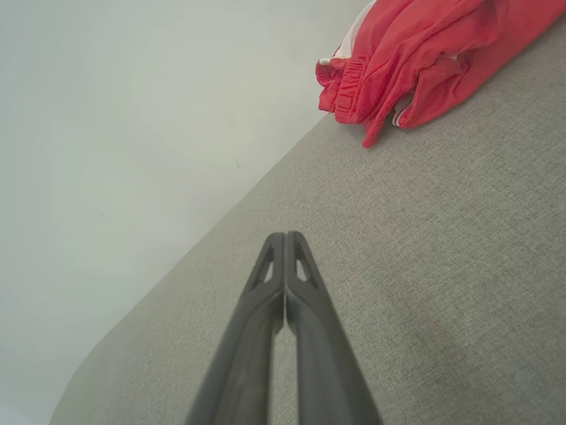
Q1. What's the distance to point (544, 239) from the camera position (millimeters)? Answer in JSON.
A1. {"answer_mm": 147}

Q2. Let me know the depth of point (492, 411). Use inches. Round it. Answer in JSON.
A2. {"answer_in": 5}

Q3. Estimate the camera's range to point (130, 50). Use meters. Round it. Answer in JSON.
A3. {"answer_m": 0.54}

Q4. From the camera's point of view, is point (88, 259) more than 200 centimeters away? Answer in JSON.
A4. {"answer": false}

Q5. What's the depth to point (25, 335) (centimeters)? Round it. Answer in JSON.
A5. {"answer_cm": 77}

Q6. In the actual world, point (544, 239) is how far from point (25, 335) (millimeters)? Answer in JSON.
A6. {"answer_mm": 1042}

